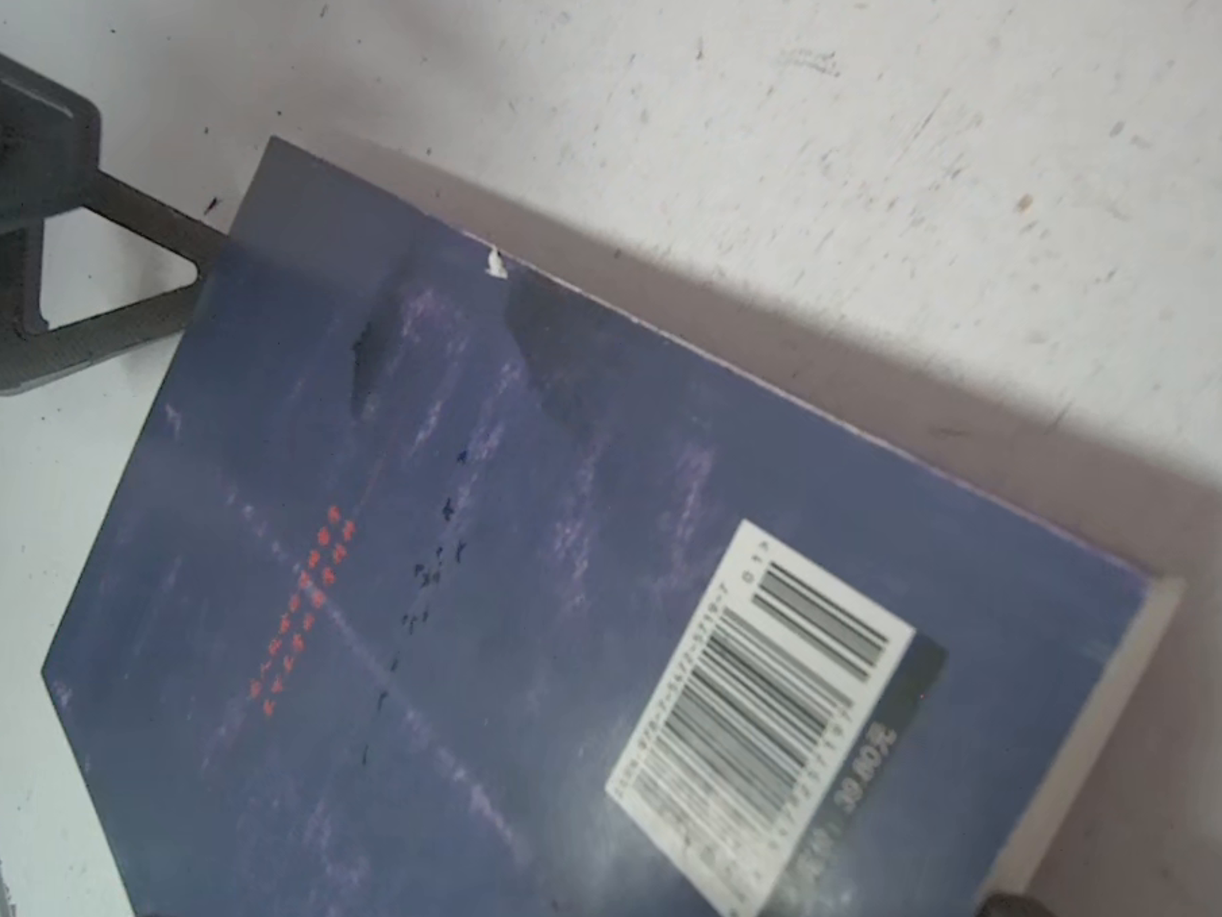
**Question:** For a person facing the camera, which one is on their left, the book at (582,708) or the barcode label at (790,652)?
[A] the book
[B] the barcode label
**Answer:** B

**Question:** If columns are counted from the image's right edge, is the barcode label at (790,652)'s column number minus the book at (582,708)'s positive or negative?
[A] positive
[B] negative
**Answer:** B

